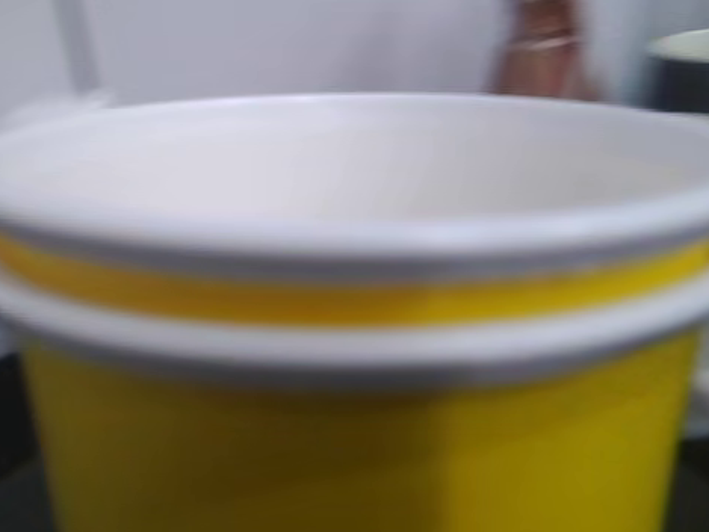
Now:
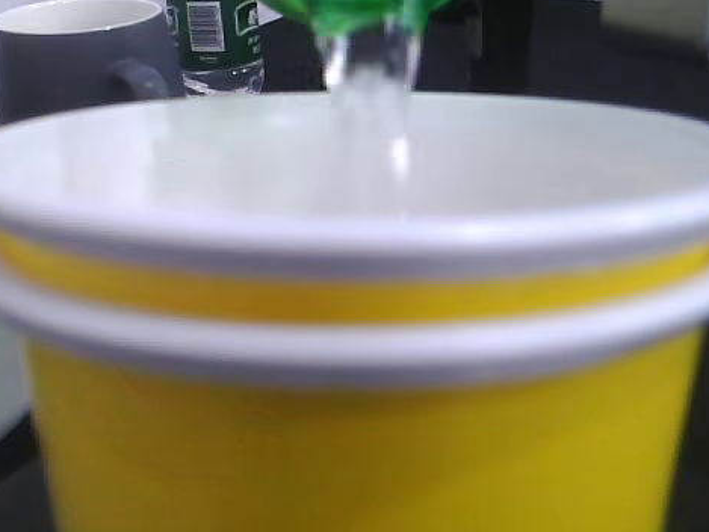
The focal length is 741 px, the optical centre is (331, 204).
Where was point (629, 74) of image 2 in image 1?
out of view
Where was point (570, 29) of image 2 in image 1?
out of view
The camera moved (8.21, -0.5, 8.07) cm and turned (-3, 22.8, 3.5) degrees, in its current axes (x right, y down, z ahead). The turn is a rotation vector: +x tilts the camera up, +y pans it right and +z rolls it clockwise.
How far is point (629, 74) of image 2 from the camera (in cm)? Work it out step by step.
In image 1: out of view, so can't triangulate
Depth ≈ 48.1 cm
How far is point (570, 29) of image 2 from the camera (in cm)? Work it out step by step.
In image 1: out of view, so can't triangulate
Depth ≈ 57.7 cm
